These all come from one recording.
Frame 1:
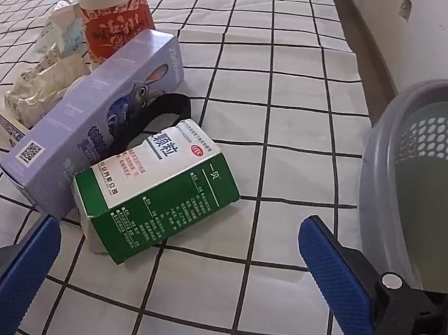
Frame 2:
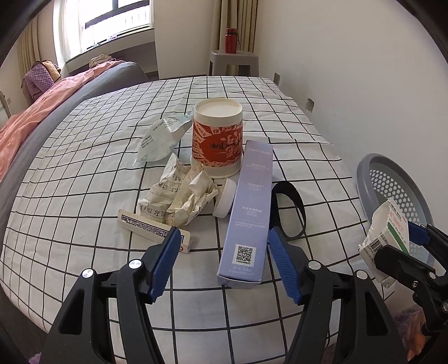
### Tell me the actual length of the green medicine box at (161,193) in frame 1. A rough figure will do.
8 cm

